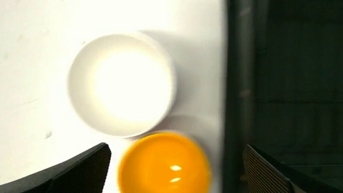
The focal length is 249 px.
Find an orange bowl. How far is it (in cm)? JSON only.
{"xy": [164, 177], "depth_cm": 33.2}
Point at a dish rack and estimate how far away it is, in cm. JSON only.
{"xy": [300, 92], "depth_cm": 35.6}
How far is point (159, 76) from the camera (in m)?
0.362
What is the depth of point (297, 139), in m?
0.357
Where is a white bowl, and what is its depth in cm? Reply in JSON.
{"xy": [122, 84], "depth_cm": 35.6}
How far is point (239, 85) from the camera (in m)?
0.291
